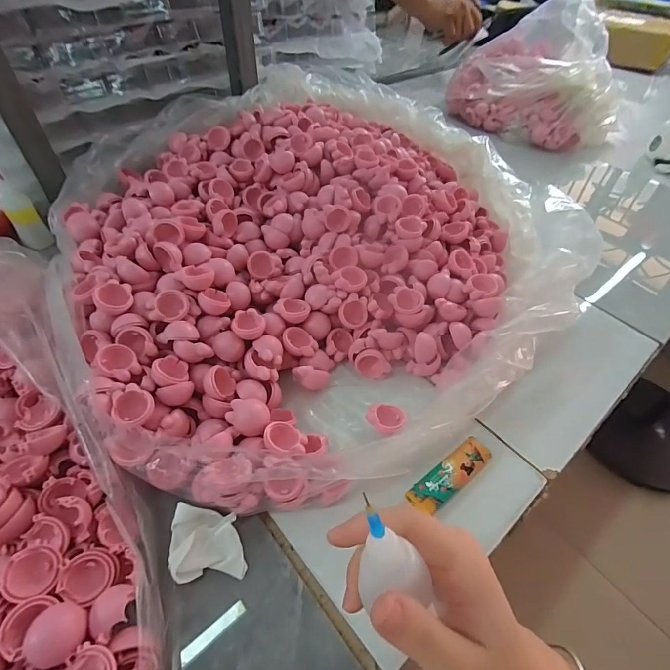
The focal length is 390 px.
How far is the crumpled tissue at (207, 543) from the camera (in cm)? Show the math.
Edge pixels: (182, 502), (182, 584)
Actual size ≈ 5.7 cm
Apparent size = 584 - 502 = 82 px
Distance from the camera = focal length · actual size / apparent size = 390 · 5.7 / 82 = 27.1 cm
